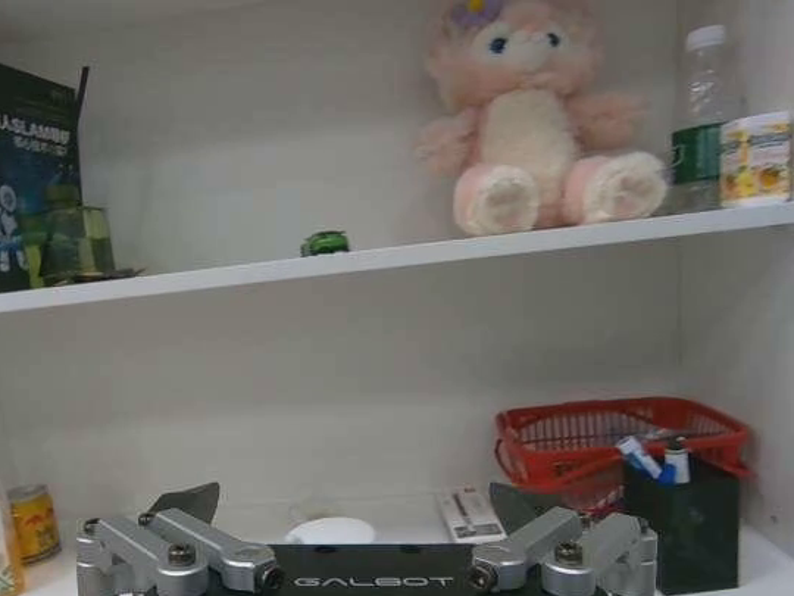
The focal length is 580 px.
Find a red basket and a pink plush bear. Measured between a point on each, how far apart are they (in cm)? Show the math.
Red basket: at (566, 464), depth ~ 62.0 cm
Pink plush bear: at (510, 62), depth ~ 60.0 cm
Difference in the image plane ~ 42.8 cm
Depth difference = 62.0 - 60.0 = 2.0 cm
Straight-line distance = sqrt(difference in the image plane**2 + depth difference**2) = sqrt(42.8**2 + 2.0**2) = 42.8 cm
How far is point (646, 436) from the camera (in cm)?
75.3
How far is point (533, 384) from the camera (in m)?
0.783
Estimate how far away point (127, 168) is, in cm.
77.9
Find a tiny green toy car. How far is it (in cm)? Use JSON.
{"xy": [328, 242], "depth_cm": 57.8}
